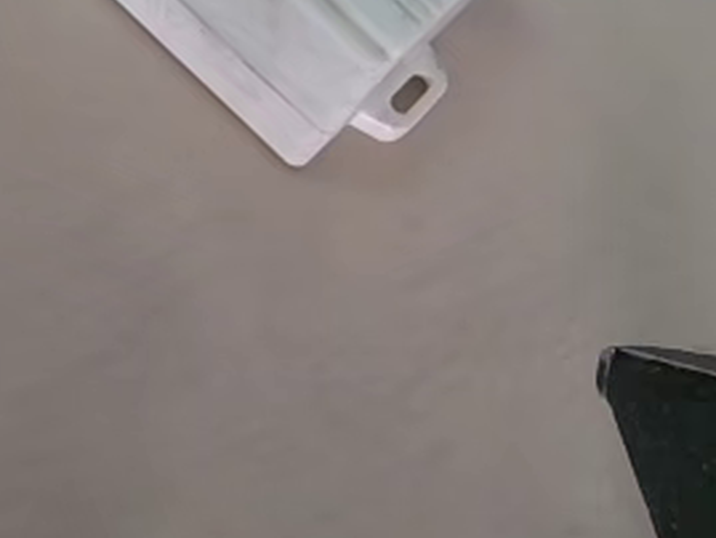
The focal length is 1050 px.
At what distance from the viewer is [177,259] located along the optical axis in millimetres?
175

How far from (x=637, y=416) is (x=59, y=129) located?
0.362ft

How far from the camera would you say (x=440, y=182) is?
21.0cm

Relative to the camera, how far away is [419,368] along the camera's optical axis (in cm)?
19.0

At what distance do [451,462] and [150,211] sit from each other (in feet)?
0.221

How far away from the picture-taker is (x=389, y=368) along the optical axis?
0.613 feet

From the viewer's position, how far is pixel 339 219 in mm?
195

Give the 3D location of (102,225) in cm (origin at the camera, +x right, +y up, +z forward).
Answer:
(-4.2, 0.7, 17.1)

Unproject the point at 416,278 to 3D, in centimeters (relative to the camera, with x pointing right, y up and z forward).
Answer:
(1.0, -0.2, 19.8)

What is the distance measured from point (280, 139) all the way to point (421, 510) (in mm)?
67

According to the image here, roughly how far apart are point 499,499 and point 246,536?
0.049m

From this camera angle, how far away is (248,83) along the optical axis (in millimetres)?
179

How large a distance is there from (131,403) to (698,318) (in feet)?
0.407

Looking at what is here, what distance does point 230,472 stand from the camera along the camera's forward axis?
16.4 centimetres

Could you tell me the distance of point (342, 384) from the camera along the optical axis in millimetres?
181

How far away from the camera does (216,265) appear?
7.01 inches

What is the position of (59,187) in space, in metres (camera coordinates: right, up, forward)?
(-0.049, 0.013, 0.169)

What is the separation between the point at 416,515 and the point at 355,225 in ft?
0.174
